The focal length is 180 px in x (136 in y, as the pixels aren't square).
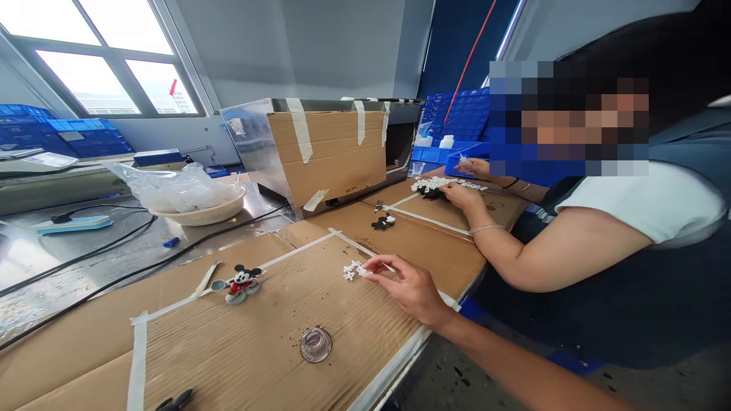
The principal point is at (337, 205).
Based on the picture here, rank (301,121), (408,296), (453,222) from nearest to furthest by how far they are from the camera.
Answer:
(408,296) → (301,121) → (453,222)

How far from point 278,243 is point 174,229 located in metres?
0.370

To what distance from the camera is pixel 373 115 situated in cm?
49.7

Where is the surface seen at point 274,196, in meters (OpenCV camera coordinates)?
(-0.259, -0.047, 0.730)

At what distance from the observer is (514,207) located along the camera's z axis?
1.811 feet

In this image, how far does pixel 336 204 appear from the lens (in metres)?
0.571

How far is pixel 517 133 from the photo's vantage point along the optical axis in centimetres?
73.4

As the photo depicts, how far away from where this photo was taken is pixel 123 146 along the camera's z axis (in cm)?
207.5

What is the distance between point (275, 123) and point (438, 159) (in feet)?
3.279

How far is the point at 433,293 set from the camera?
230 millimetres

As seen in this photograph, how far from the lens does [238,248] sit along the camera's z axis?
440mm

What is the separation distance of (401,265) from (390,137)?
2.292ft

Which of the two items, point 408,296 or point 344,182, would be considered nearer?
point 408,296

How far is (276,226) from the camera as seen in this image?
53.0 centimetres

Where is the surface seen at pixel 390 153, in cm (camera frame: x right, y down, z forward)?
(23.5, -30.9, 80.1)

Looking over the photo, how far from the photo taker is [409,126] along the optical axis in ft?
2.278

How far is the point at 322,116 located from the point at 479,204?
47.3cm

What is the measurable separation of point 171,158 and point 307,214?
40.84 inches

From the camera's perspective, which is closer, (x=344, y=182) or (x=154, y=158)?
(x=344, y=182)

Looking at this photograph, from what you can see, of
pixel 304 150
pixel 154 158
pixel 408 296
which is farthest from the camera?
pixel 154 158

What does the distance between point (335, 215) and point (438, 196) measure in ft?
1.202

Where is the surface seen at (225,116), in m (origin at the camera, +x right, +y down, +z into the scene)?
(-0.350, -0.368, 0.555)

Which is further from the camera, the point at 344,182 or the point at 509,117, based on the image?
the point at 509,117
